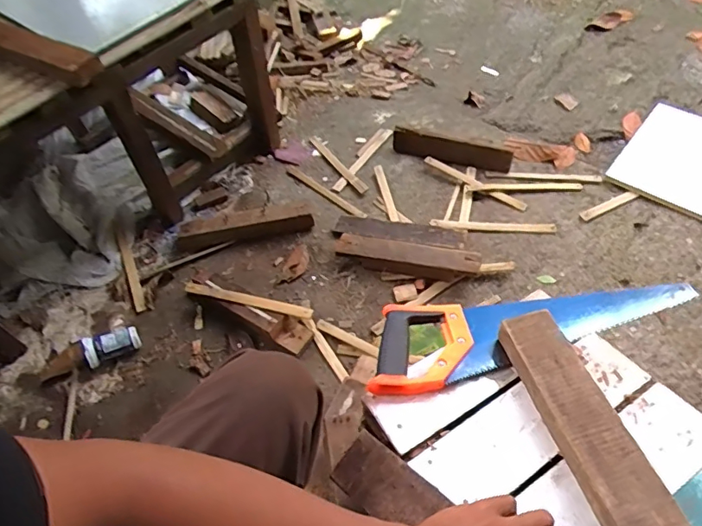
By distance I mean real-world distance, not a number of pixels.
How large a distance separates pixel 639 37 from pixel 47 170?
1.940 metres

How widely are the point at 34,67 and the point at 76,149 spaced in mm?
617

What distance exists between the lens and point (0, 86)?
874 millimetres

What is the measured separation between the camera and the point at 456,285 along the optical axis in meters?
1.118

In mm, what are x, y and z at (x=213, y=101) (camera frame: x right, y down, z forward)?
(-406, -475, 1500)

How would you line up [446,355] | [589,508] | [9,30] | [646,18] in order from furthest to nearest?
[646,18], [9,30], [446,355], [589,508]

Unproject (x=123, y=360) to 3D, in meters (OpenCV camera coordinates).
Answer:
(-0.472, 0.201, 1.054)

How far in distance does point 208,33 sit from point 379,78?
0.770 m

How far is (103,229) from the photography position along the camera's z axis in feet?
4.206

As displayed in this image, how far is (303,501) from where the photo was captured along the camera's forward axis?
0.383 m

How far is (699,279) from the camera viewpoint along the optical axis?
1.092m

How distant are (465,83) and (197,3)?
964mm

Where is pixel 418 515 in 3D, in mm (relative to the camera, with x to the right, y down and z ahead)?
(62, 234, 473)

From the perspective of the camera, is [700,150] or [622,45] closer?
[700,150]

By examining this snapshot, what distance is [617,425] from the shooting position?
0.505 m

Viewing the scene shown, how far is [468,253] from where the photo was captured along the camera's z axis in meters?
1.096

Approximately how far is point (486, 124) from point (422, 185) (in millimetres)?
354

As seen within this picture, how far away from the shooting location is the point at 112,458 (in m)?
0.307

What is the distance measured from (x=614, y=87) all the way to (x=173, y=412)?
5.408ft

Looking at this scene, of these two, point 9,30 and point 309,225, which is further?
point 309,225

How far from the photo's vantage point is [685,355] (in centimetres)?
98.3

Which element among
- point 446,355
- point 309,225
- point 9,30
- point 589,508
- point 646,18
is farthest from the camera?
point 646,18

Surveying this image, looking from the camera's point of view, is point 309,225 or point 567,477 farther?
point 309,225
